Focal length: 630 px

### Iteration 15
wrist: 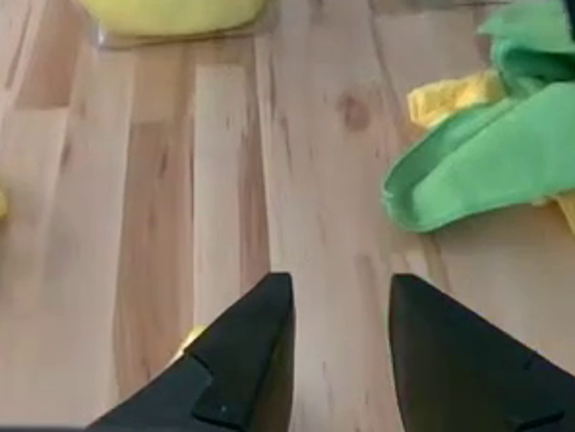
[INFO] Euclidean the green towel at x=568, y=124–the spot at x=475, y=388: 30.1 cm

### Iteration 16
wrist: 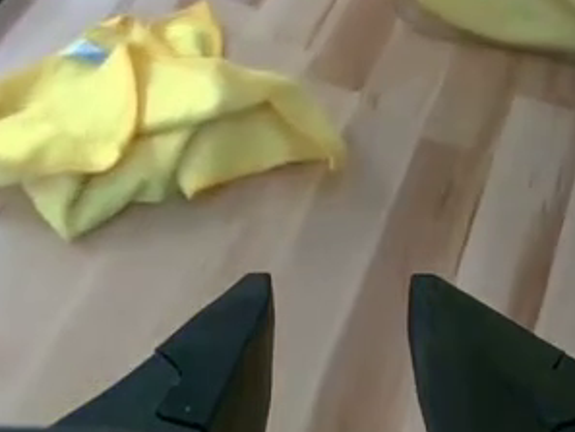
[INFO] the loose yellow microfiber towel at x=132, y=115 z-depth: 35.5 cm
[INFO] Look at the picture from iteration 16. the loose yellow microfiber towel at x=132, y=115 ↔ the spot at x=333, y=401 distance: 19.0 cm
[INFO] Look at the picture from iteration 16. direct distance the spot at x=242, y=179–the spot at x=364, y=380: 13.2 cm
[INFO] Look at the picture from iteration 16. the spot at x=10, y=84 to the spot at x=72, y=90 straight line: 4.2 cm
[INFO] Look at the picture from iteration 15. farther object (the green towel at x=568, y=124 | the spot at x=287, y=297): the green towel at x=568, y=124
